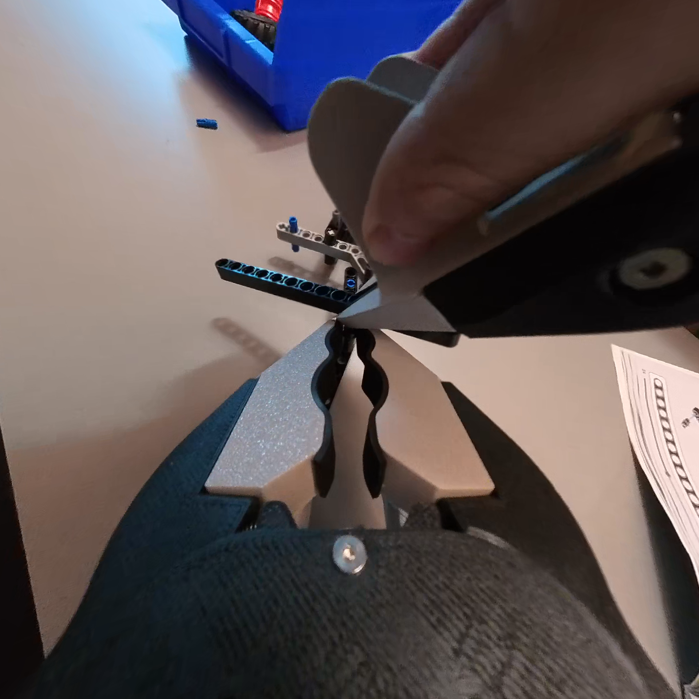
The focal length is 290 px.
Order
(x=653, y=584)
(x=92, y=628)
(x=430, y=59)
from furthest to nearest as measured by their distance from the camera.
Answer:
(x=653, y=584), (x=430, y=59), (x=92, y=628)

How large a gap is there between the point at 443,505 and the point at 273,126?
1.053ft

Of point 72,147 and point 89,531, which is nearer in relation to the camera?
point 89,531

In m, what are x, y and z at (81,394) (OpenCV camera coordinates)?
(-0.131, 0.022, 0.144)

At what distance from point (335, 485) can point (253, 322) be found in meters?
0.103

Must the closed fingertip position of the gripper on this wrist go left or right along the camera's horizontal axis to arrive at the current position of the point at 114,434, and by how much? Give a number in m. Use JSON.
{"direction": "left", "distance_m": 0.111}

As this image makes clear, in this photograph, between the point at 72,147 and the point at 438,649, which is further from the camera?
the point at 72,147

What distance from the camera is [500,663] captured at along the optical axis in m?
0.039

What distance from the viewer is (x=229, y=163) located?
0.233m

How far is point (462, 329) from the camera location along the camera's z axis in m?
0.066

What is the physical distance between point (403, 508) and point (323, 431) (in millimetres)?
28

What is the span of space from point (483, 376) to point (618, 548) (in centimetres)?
11.2

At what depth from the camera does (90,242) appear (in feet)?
0.592

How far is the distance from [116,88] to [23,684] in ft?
1.232

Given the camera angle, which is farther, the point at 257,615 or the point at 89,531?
the point at 89,531

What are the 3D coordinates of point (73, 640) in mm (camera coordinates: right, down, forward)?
(-41, 43, 43)

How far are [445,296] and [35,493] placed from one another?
0.592 ft

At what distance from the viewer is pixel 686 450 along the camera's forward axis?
19.2 centimetres

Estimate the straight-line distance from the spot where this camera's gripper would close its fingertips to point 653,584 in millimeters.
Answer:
210

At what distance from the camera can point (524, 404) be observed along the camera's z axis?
0.612ft

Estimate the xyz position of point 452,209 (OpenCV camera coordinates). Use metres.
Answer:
(0.018, -0.024, 0.050)

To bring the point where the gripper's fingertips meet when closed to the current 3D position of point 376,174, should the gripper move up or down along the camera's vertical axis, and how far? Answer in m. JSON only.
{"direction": "up", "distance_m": 0.019}

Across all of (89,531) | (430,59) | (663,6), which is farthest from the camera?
(89,531)

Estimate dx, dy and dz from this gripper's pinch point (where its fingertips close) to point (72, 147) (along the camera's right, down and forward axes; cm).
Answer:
(-19.9, -13.0, 5.8)

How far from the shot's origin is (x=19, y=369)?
14.3cm

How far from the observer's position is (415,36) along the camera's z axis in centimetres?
26.5

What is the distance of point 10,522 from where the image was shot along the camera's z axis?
4.71 inches
